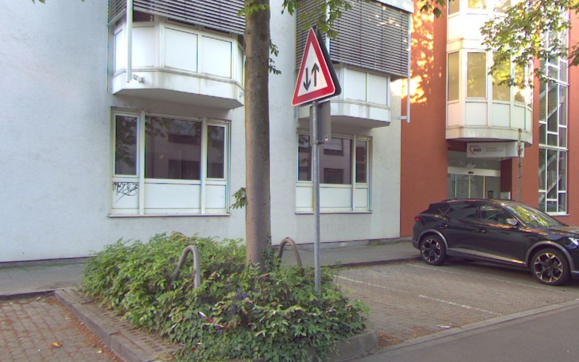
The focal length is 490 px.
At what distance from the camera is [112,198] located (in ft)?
32.6

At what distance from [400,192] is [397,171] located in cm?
64

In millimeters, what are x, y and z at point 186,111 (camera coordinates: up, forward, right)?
(1474, 10818, -2281)

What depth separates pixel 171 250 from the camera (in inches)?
225

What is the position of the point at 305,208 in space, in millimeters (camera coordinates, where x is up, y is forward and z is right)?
(-711, 12805, 419)

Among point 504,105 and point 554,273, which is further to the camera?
point 504,105

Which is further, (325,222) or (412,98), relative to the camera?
(412,98)

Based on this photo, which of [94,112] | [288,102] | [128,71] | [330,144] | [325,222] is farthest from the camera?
[330,144]

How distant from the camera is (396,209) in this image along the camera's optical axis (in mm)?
15286

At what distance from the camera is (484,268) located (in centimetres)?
1028

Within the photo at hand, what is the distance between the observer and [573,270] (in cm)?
886

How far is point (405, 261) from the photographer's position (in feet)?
36.0

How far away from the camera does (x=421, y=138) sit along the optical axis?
1600 cm

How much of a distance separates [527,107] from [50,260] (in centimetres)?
1630

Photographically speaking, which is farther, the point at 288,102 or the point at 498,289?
the point at 498,289

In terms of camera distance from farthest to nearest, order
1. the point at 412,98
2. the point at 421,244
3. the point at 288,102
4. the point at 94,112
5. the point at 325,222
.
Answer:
the point at 412,98
the point at 325,222
the point at 421,244
the point at 94,112
the point at 288,102

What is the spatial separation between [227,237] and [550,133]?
22.6 meters

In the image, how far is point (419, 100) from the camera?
16.0 m

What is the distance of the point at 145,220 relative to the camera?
10.2 m

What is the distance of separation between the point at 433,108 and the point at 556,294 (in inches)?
372

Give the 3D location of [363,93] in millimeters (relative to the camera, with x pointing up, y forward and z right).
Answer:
(2153, 12477, 1884)

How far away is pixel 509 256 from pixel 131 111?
824 cm

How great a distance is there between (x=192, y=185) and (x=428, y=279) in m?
5.43
